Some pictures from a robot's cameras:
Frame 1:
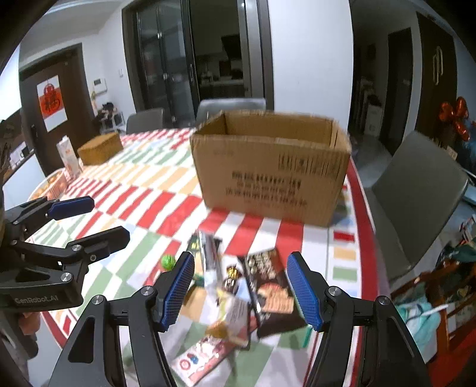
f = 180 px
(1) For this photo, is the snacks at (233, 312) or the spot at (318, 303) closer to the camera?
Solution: spot at (318, 303)
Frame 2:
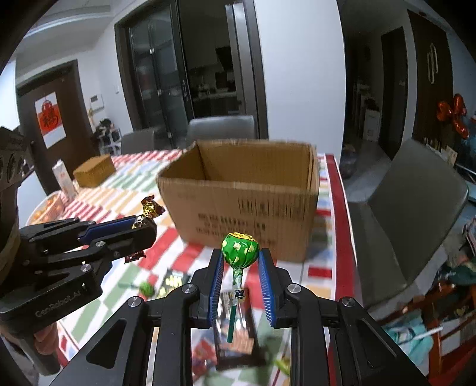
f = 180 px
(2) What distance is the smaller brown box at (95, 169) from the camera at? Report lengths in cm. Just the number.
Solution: 62.6
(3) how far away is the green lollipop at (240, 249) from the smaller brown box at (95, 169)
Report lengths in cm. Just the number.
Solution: 85.1
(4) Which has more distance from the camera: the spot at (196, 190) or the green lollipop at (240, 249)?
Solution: spot at (196, 190)
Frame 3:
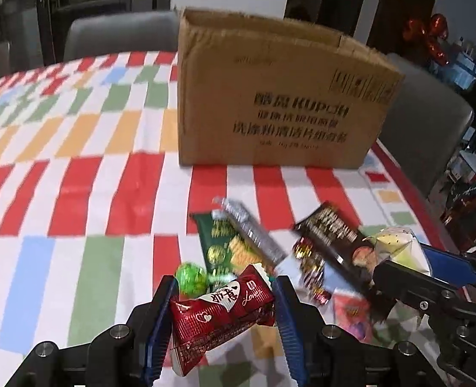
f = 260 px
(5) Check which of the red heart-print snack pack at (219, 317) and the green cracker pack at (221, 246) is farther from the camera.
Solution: green cracker pack
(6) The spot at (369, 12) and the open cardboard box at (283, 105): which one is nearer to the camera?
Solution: open cardboard box at (283, 105)
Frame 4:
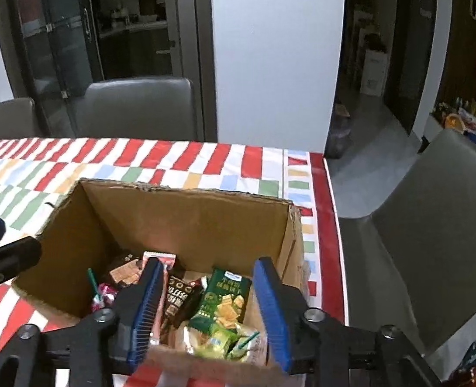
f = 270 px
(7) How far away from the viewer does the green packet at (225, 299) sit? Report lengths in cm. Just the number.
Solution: 28.6
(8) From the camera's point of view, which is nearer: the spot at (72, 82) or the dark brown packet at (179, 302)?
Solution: dark brown packet at (179, 302)
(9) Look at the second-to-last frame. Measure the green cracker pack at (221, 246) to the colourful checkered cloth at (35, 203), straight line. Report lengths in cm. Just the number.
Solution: 20.2
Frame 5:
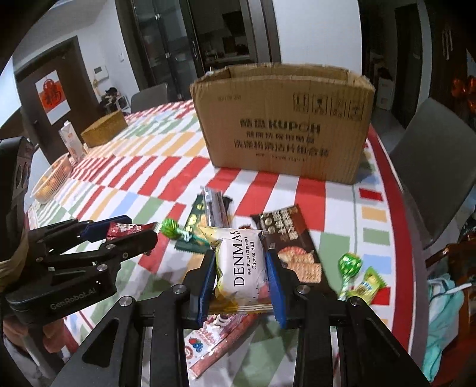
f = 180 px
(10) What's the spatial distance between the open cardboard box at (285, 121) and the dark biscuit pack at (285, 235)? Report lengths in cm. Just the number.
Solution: 13.3
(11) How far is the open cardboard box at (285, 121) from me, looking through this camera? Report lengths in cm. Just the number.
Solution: 20.2
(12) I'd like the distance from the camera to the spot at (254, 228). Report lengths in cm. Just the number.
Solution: 22.0
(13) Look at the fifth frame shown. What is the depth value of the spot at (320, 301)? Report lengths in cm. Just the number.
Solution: 6.3
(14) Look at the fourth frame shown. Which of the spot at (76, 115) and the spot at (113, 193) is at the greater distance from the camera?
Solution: spot at (76, 115)
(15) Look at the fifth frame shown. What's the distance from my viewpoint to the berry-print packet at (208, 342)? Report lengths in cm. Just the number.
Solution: 12.9
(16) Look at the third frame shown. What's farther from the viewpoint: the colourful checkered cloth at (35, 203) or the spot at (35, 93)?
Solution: spot at (35, 93)
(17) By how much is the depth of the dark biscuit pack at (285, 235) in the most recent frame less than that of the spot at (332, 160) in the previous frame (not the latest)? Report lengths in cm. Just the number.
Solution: 167.3
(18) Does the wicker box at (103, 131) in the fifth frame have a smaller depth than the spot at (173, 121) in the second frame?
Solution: yes
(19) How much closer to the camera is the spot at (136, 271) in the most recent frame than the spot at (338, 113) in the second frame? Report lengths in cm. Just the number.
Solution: 87.5
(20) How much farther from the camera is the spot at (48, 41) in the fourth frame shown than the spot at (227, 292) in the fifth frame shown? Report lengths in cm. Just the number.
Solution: 114.2
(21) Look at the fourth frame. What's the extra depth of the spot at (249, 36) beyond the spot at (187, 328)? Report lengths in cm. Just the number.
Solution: 82.1
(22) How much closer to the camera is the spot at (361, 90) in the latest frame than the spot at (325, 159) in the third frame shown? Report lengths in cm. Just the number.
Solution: 17.1
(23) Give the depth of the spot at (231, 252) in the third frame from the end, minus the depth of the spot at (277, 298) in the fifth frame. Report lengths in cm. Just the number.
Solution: 12.8
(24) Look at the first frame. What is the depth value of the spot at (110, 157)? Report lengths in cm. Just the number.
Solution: 66.1
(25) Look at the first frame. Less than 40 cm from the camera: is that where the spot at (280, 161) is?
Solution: yes
